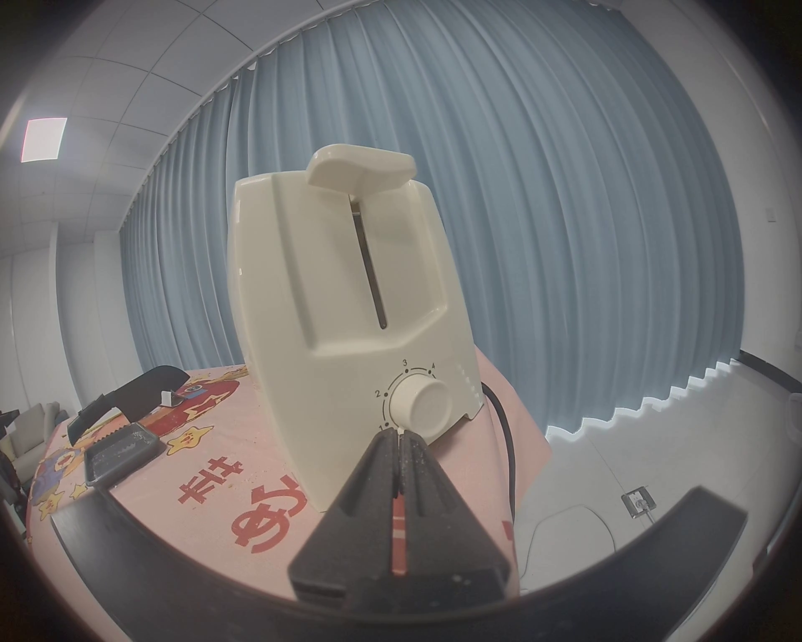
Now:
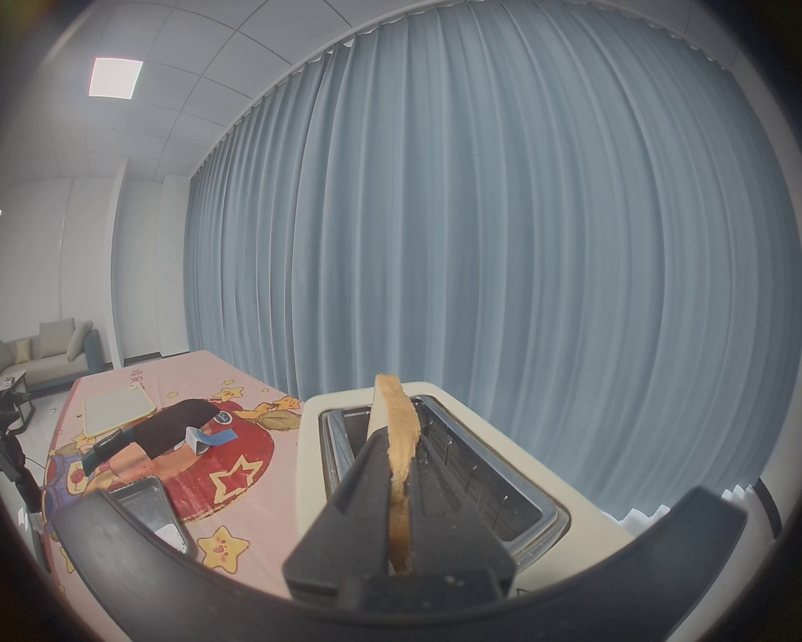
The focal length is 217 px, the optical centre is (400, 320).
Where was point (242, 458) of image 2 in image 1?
[212, 395]
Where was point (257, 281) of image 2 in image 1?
[205, 307]
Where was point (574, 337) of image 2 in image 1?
[491, 263]
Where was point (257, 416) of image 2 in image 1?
[224, 378]
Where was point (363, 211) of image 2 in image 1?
hidden
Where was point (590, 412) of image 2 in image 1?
[531, 324]
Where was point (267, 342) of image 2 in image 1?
[228, 363]
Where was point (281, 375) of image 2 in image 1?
hidden
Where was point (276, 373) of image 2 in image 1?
hidden
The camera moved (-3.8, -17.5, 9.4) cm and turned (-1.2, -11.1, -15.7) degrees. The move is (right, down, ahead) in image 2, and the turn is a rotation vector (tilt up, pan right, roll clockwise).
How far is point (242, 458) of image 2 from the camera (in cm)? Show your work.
Same point in image 1: (212, 395)
Lens distortion: too large to triangulate
Depth ≈ 25.5 cm
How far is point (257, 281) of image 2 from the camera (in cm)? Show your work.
Same point in image 1: (205, 307)
Lens distortion: too large to triangulate
Depth ≈ 132.1 cm
